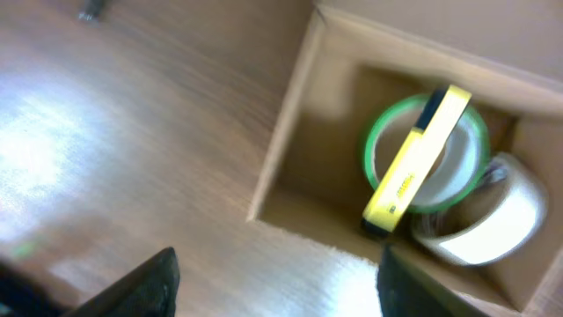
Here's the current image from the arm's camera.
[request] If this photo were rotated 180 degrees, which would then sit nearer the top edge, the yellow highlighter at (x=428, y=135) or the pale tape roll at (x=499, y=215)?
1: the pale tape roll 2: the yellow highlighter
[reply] 1: the pale tape roll
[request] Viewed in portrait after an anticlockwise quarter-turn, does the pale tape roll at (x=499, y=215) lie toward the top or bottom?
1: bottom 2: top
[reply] 2: top
